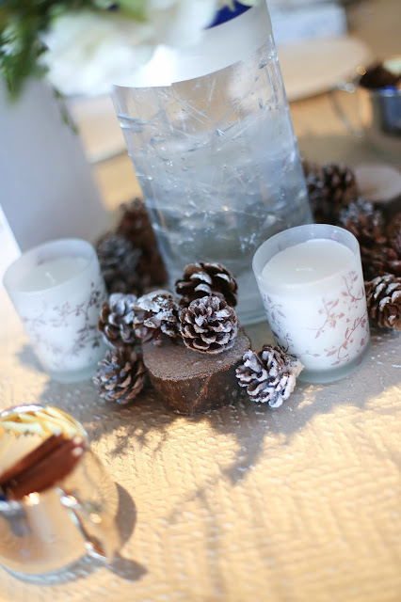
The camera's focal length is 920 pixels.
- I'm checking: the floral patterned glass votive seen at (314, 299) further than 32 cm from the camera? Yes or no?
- Yes.
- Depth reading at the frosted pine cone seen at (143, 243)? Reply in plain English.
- The camera is 69.9 cm from the frosted pine cone seen at (143, 243).
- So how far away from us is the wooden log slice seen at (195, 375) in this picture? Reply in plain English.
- The camera is 54.2 cm from the wooden log slice seen at (195, 375).
